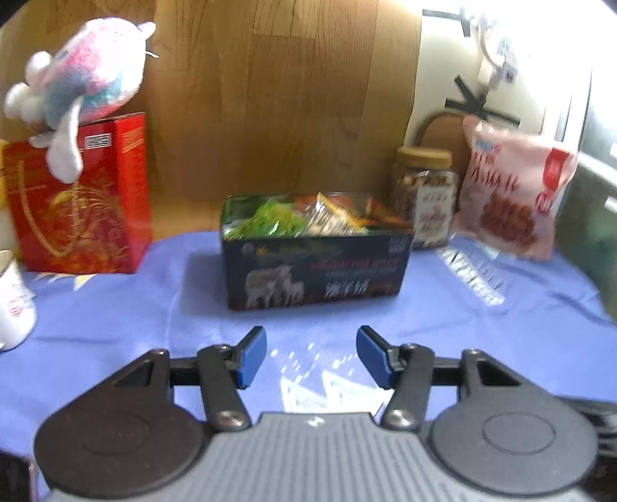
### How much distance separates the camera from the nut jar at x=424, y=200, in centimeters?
39.6 centimetres

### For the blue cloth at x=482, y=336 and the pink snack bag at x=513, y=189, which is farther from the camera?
the pink snack bag

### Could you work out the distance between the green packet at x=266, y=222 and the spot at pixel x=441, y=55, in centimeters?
41.5 centimetres

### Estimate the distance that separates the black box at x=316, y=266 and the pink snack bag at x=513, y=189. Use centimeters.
37.9 centimetres

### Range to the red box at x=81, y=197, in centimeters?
24.4 centimetres

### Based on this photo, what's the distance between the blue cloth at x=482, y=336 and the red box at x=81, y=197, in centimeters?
48.2 centimetres

